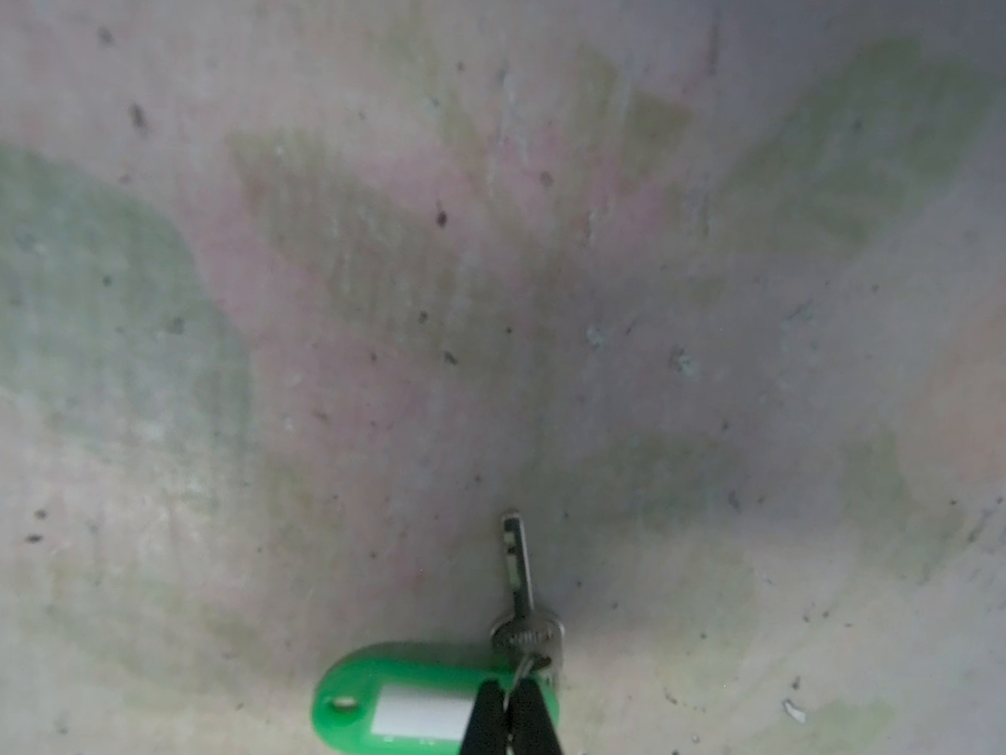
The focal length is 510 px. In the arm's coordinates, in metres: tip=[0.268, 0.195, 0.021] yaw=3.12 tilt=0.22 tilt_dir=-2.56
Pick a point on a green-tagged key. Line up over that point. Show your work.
Green-tagged key: pixel (387, 711)
Going straight down, the gripper lands at: (490, 666)
Error right in the picture ≈ -0.020 m
Error up in the picture ≈ -0.004 m
Picture right, in the arm's axes = (cos(yaw), sin(yaw)) = (cos(3.12), sin(3.12)) = (-1.000, 0.022)
Picture up, in the arm's axes = (-sin(yaw), cos(yaw)) = (-0.022, -1.000)
Move = error right × picture right + error up × picture up = -0.020 × (-1.000, 0.022) + (-0.004) × (-0.022, -1.000) = (0.020, 0.004) m
Target = tip + move = (0.268, 0.195) + (0.020, 0.004) = (0.288, 0.199) m
Length of the move = √(0.020² + 0.004²) = 0.02040 m
Already lined up (within 0.02 m)? 0.02040 ≥ 0.02, so no
